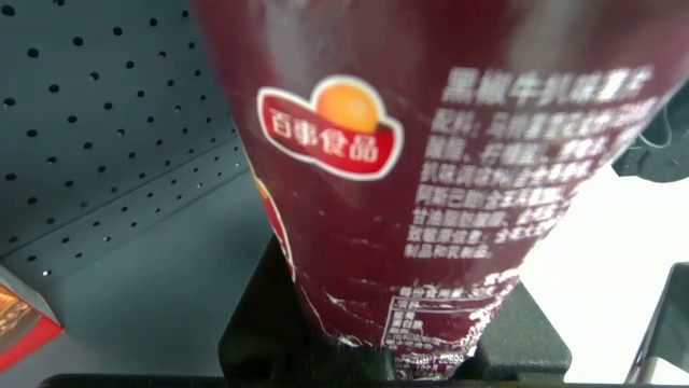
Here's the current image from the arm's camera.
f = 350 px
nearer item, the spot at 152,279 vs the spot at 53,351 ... spot at 53,351
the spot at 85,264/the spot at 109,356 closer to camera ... spot at 109,356
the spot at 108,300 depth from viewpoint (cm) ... 29
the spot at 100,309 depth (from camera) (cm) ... 28
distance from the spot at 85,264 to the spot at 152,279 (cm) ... 6
